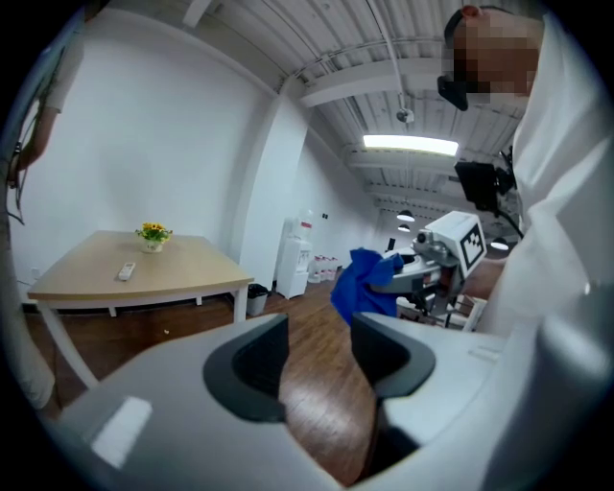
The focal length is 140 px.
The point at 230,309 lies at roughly 54 inches from the camera.
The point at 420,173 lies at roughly 107 inches from the camera.
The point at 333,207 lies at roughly 120 inches from the camera.
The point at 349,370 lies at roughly 38 inches from the camera.
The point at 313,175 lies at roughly 91 inches from the camera.
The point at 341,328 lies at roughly 61 inches from the camera.
